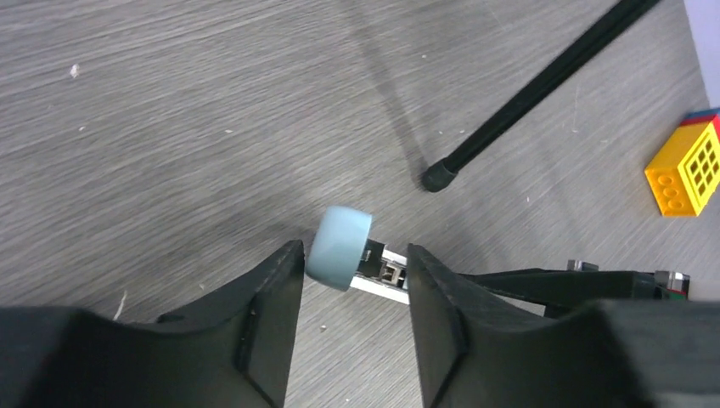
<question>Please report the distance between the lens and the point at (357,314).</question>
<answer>approximately 24.4 centimetres</answer>
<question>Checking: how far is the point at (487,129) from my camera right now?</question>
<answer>approximately 22.0 centimetres</answer>
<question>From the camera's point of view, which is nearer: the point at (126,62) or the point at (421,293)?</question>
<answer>the point at (421,293)</answer>
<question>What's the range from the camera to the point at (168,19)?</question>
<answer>approximately 19.8 centimetres</answer>
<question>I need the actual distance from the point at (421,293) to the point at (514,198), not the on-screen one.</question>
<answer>approximately 23.6 centimetres</answer>
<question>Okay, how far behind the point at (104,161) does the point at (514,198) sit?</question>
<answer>approximately 13.0 centimetres</answer>
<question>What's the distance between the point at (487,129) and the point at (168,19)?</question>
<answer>approximately 19.1 centimetres</answer>
